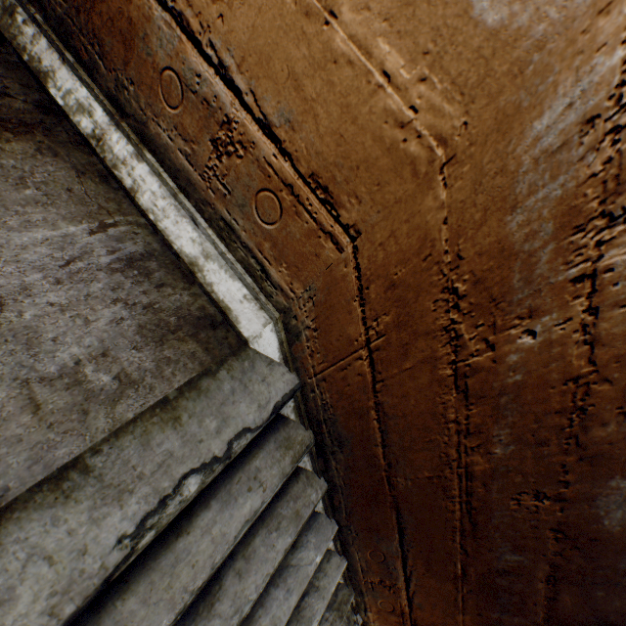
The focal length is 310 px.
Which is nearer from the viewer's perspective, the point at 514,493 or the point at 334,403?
the point at 514,493

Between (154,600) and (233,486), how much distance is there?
347 millimetres

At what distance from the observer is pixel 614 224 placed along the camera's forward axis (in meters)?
0.57

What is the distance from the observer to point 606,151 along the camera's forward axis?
21.3 inches

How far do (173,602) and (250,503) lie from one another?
0.33m

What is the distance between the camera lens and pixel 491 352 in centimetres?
80

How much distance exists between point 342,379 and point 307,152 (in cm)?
76

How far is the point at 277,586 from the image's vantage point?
1362 millimetres

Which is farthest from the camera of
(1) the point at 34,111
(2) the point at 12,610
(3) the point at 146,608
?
(1) the point at 34,111

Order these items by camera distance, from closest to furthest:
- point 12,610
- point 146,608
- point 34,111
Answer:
point 12,610 < point 146,608 < point 34,111

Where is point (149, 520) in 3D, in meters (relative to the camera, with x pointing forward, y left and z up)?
(0.83, 0.43, -0.55)

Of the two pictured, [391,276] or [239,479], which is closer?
[391,276]

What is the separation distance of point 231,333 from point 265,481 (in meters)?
0.59

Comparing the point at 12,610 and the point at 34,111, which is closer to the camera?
the point at 12,610

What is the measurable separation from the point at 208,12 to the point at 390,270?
0.85 metres

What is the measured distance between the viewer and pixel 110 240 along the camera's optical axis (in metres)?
1.15

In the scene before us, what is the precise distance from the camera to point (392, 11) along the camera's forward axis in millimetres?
624

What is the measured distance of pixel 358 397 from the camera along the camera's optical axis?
45.2 inches

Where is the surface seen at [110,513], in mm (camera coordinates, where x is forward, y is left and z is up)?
(786, 510, -502)

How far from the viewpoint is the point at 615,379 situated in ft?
2.21

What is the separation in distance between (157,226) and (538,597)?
1.92 m

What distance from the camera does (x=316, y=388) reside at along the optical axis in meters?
1.27

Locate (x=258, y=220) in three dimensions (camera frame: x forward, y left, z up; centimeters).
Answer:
(106, 18, 31)
